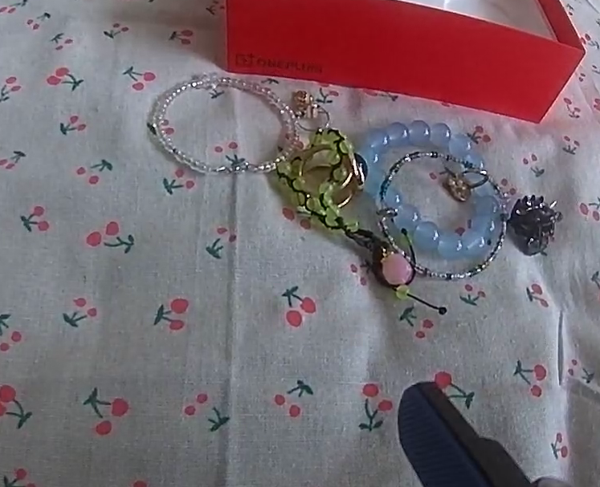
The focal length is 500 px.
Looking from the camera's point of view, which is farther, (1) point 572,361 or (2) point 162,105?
(2) point 162,105

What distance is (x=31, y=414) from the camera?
0.464ft

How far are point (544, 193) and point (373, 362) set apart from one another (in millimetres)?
131

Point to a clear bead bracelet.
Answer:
(219, 135)

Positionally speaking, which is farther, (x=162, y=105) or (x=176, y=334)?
(x=162, y=105)

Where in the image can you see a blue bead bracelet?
[437,201]

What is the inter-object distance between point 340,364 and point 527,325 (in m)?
0.083

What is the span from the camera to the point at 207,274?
0.586 ft

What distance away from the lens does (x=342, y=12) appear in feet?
0.652

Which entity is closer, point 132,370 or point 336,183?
point 132,370

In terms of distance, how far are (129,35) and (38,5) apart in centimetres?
6.9

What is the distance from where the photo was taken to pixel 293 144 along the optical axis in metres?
0.214

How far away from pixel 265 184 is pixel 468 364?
0.352 ft

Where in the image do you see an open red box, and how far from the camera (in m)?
(402, 45), 0.214 m

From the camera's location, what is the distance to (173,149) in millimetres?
199

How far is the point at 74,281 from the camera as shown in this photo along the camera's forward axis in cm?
16.9

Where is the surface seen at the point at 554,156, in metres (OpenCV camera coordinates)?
(0.138, -0.045, 0.236)

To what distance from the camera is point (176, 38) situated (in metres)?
0.232

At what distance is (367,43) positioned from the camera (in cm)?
21.4

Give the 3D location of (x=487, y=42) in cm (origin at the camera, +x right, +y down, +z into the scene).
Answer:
(9.2, -9.1, 20.6)
